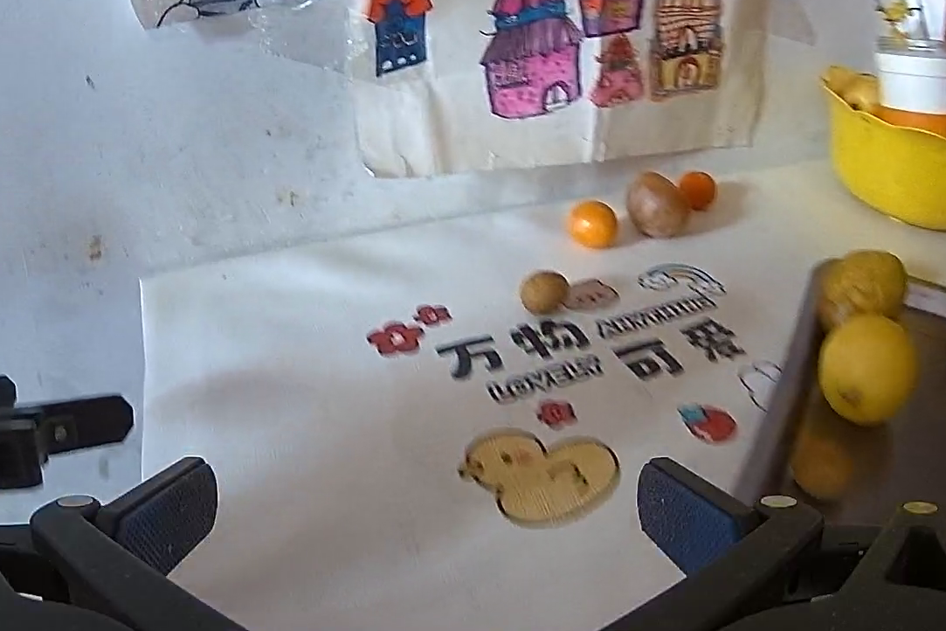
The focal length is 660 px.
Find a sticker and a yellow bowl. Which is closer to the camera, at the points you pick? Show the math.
Sticker: pixel (538, 487), depth: about 28.5 cm
Yellow bowl: pixel (911, 175), depth: about 42.6 cm
Compare the depths: 28.5 < 42.6
Closer to the camera: sticker
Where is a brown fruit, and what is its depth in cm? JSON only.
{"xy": [659, 211], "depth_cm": 44.8}
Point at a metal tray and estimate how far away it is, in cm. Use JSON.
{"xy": [926, 454], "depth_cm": 26.7}
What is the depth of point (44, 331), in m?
0.455
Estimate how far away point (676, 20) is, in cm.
46.6
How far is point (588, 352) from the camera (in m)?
0.363
